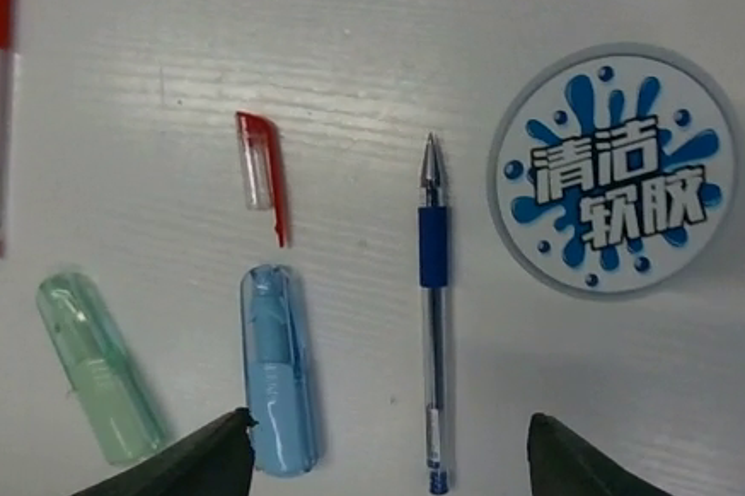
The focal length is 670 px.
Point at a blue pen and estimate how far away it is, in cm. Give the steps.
Pixel: (435, 195)
Edge pixels: (431, 135), (440, 493)
Span in the image = √((440 - 431)² + (493 - 135)²) = 358 px
True span ≈ 13.6 cm
Depth = focal length × true span / span in the image = 670 × 13.6 / 358 = 25.5 cm
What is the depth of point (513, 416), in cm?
25.8
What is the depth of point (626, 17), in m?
0.22
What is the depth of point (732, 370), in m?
0.24
